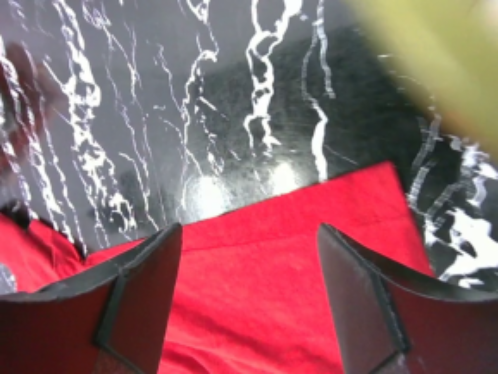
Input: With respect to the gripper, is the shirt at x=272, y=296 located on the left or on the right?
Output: right
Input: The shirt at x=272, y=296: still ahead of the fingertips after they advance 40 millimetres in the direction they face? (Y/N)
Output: N
